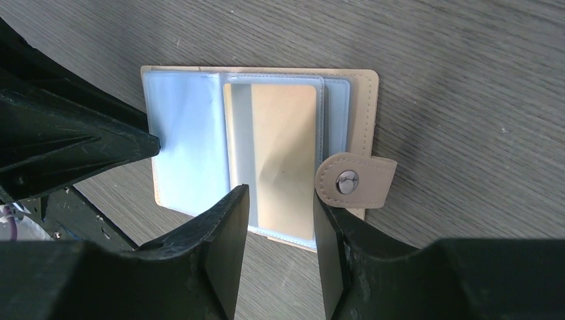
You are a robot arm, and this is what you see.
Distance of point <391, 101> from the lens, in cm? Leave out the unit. 13
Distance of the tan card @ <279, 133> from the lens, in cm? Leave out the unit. 15
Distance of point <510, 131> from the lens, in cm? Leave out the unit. 11
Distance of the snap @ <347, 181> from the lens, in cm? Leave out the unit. 13
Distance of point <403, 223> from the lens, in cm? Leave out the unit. 14
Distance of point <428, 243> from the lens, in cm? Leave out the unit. 14
